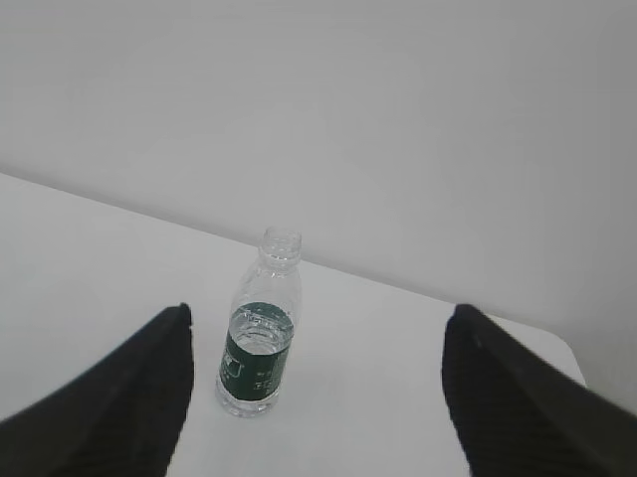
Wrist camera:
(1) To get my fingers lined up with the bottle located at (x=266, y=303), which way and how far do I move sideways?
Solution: That's 1.4 in to the left.
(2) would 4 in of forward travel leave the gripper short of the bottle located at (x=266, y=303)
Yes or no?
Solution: Yes.
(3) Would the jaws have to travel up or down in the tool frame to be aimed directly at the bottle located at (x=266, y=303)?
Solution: Move down.
